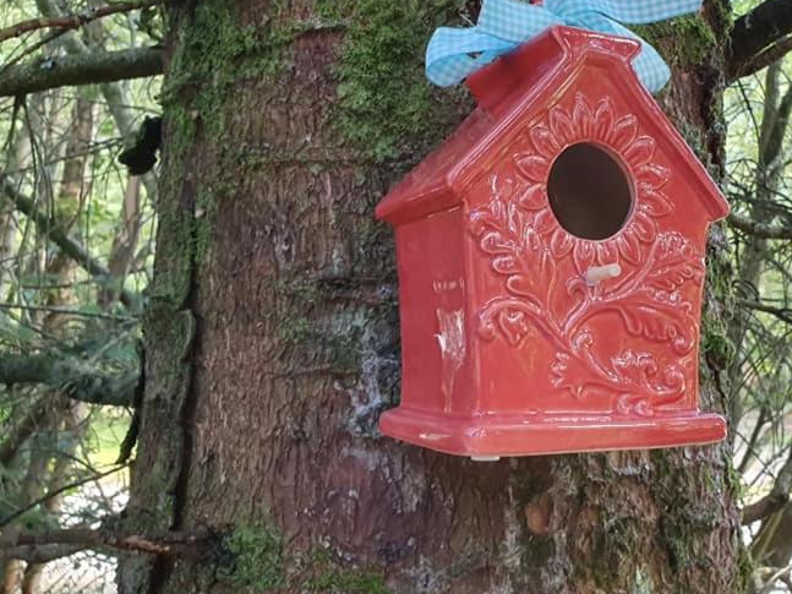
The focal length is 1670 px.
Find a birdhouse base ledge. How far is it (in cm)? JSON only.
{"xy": [549, 432], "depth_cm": 72.6}
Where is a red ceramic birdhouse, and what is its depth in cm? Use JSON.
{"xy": [552, 265], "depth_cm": 75.5}
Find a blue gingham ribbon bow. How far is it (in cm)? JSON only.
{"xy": [567, 10], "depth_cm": 78.5}
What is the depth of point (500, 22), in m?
0.76
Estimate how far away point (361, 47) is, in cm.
83.1
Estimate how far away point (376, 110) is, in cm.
82.3
